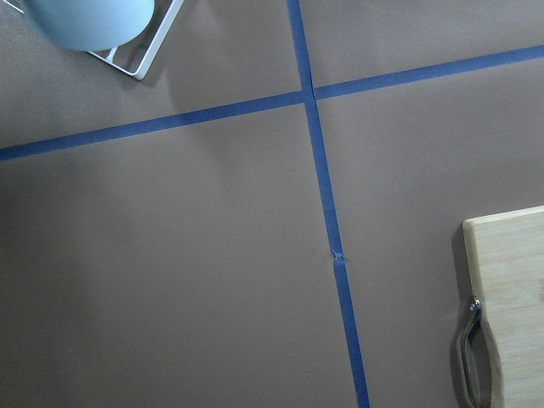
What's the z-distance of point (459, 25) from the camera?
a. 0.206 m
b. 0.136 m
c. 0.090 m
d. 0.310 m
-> d. 0.310 m
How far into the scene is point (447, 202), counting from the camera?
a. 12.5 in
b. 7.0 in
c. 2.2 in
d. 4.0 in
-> a. 12.5 in
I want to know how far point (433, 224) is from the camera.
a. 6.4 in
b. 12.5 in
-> b. 12.5 in
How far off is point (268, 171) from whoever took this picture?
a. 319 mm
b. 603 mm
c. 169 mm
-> a. 319 mm
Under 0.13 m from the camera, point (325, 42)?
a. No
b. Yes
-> a. No
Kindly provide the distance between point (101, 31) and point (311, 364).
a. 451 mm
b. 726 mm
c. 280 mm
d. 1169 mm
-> c. 280 mm
